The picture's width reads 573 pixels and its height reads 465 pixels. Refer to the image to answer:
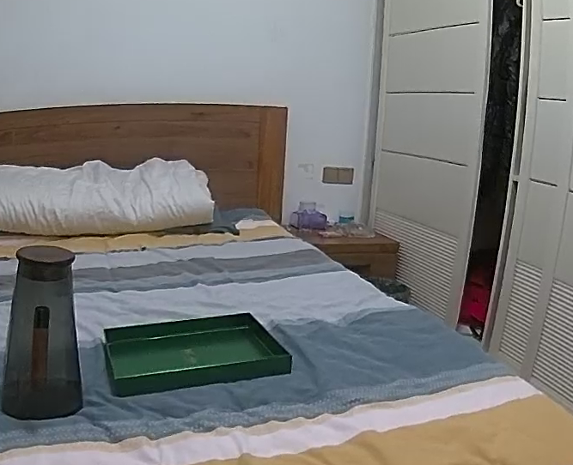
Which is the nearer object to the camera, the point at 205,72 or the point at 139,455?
the point at 139,455

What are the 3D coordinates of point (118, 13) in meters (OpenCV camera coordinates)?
(-0.693, -0.978, 2.084)

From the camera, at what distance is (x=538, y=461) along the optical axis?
0.633 metres

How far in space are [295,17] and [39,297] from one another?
2.073 meters

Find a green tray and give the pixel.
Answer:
(196, 353)

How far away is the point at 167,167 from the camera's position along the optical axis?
1.935 m

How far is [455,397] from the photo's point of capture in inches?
31.26

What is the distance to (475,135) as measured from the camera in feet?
6.411

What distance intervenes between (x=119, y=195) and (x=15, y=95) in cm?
75.8

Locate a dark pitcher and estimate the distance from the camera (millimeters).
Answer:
(39, 335), 636 millimeters

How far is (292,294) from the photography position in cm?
124.9

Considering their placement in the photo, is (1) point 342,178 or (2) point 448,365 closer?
(2) point 448,365

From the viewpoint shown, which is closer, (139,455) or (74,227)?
(139,455)

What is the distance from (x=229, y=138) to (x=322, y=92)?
523 millimetres

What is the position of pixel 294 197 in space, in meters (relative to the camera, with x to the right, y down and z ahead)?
(0.036, -0.164, 2.502)

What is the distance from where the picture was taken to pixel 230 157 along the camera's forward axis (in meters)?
2.294

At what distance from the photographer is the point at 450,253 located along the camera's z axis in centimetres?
207.7

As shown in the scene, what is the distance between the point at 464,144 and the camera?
2006 millimetres

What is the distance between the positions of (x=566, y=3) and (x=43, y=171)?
74.78 inches
